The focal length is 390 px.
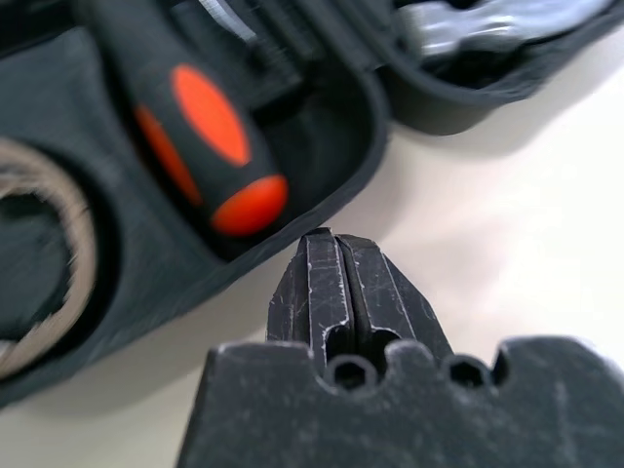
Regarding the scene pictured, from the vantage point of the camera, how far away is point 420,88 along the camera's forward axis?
0.124 m

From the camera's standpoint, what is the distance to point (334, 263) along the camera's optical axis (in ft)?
0.259

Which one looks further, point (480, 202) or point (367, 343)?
point (480, 202)

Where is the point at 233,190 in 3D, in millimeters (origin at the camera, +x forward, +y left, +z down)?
(100, 19, -11)

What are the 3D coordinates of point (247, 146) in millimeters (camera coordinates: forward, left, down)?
(103, 16, -23)

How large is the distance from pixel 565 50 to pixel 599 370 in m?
0.125

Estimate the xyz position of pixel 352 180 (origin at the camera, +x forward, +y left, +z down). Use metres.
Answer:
(0.108, -0.012, -0.014)

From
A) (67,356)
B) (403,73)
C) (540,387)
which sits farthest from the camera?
(403,73)

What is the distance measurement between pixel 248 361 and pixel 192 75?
85mm

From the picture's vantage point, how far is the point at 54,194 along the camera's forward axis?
0.344 feet

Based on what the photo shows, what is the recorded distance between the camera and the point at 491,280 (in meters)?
0.126

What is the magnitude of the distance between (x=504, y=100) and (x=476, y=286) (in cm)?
6.1

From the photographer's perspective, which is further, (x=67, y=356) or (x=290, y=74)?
(x=290, y=74)

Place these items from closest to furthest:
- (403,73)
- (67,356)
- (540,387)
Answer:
(540,387) < (67,356) < (403,73)

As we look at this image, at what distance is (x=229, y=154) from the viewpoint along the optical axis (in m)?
0.101

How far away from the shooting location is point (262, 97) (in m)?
0.127

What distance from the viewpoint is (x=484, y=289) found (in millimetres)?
125

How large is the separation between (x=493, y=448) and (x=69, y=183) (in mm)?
114

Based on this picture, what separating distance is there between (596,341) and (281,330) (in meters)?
0.114

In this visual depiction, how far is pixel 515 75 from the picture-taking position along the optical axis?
0.428ft

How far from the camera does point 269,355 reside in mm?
53

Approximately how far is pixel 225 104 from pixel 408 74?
0.194ft
